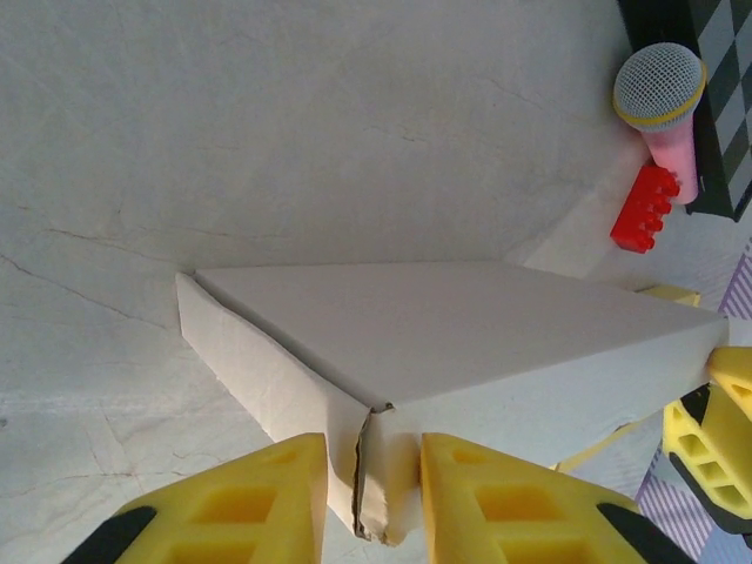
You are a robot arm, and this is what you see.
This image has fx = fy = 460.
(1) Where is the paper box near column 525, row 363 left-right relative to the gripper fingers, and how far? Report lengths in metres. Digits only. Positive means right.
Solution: +0.039
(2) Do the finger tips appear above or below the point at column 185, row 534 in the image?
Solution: above
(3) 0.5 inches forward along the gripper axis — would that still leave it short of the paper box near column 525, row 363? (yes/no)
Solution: yes
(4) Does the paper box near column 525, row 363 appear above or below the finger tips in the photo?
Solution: above
